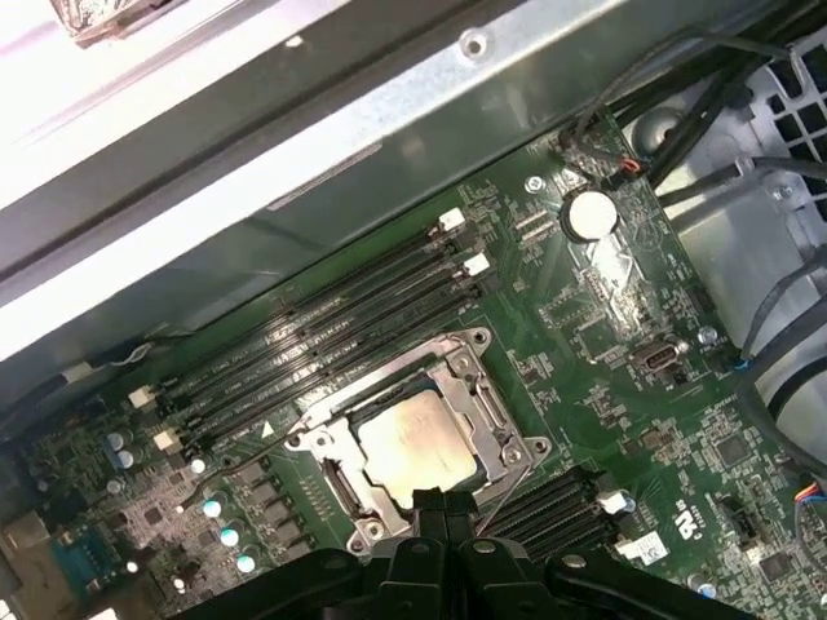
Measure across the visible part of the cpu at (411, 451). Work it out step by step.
Actual span: about 4.6 cm
Edges: (366, 474), (459, 428)
Span in the image = sqrt((459 - 366)^2 + (474 - 428)^2) = 104 px
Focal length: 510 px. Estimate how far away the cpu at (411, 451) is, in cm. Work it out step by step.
Depth = focal length * actual span / span in the image = 510 * 4.6 / 104 = 22.6 cm
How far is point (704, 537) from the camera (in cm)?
23.3
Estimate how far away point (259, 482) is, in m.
0.23
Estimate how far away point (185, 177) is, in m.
0.07
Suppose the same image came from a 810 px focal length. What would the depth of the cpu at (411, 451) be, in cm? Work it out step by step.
Depth = focal length * actual span / span in the image = 810 * 4.6 / 104 = 35.8 cm
